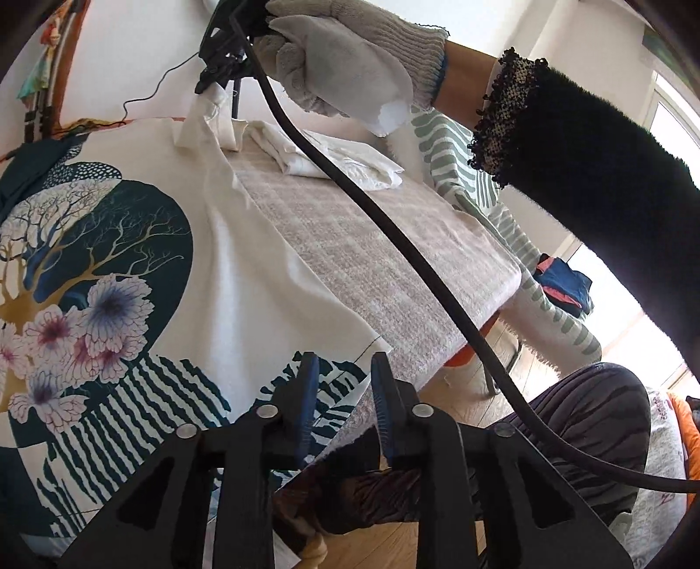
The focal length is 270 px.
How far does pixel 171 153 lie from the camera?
275 mm

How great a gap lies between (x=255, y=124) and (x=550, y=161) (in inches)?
18.10

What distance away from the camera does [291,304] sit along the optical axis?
0.610ft

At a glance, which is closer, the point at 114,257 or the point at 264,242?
the point at 114,257

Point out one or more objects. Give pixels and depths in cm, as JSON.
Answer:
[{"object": "striped cloth", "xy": [503, 210], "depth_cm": 98.5}]

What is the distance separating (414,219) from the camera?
0.421 metres

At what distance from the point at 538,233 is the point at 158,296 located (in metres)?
1.619

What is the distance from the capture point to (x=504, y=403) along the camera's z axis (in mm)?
766

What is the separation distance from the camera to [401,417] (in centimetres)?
7.8

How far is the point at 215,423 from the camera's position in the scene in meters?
0.107

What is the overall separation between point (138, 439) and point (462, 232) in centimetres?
56.6

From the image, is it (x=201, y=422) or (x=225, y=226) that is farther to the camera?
(x=225, y=226)

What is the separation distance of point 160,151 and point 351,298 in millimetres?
333

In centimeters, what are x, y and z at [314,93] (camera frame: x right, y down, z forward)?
(-2.0, -12.8, 14.1)

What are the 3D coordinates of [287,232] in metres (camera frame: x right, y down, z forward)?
(-0.054, -0.054, 0.245)

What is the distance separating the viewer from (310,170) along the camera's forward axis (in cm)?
35.5

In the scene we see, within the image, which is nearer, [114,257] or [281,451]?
[281,451]

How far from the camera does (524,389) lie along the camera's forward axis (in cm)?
85.0
